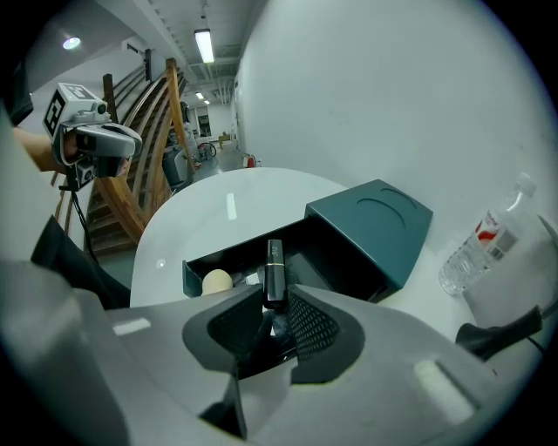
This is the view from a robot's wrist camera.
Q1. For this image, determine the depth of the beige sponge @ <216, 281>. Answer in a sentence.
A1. The beige sponge @ <216, 281> lies at roughly 128 mm from the camera.

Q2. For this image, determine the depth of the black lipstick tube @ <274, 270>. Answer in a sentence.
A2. The black lipstick tube @ <274, 270> lies at roughly 128 mm from the camera.

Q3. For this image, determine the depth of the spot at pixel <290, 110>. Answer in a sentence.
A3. The spot at pixel <290, 110> lies at roughly 597 mm from the camera.

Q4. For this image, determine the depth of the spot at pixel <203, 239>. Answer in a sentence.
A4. The spot at pixel <203, 239> lies at roughly 225 mm from the camera.

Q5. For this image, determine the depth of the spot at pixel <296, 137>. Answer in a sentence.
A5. The spot at pixel <296, 137> lies at roughly 630 mm from the camera.

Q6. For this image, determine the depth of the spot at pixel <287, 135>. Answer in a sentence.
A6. The spot at pixel <287, 135> lies at roughly 714 mm from the camera.

